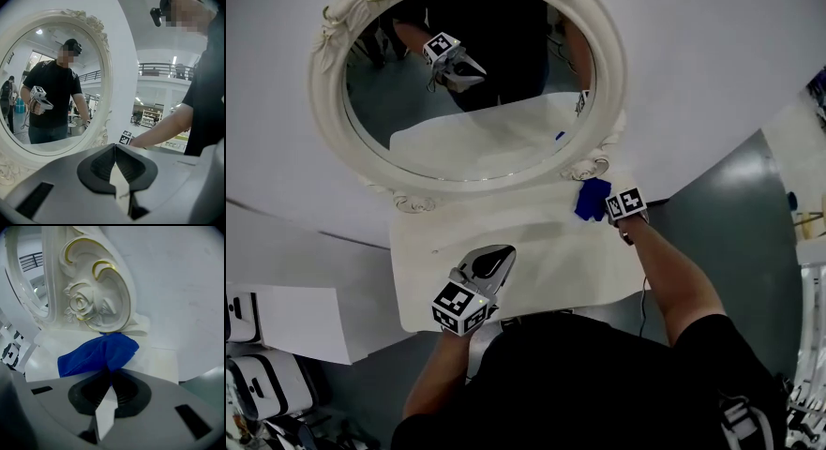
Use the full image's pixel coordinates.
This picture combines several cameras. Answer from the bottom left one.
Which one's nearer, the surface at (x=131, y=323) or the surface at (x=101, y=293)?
The surface at (x=101, y=293)
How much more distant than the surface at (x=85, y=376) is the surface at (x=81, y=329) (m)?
0.141 metres
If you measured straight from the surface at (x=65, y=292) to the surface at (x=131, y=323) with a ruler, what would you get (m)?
0.153 metres
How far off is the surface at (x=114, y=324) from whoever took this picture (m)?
0.144 metres
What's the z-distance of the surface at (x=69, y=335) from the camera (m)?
0.246 metres
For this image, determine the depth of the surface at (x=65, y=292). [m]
0.099 metres
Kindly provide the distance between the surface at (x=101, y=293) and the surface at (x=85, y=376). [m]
0.129 metres
